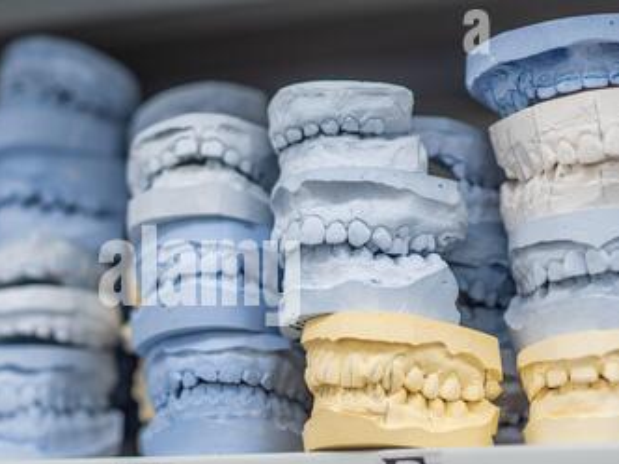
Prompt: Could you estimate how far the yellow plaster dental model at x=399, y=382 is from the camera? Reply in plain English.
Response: 84.6 centimetres from the camera.

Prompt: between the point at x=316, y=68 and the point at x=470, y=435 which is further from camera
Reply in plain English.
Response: Probably the point at x=316, y=68.

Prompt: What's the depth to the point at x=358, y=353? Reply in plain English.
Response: The camera is 84.9 centimetres from the point at x=358, y=353.

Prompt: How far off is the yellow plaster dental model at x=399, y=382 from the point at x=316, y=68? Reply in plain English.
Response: They're about 26.2 centimetres apart.

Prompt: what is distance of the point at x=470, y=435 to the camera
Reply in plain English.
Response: Approximately 84.7 centimetres.

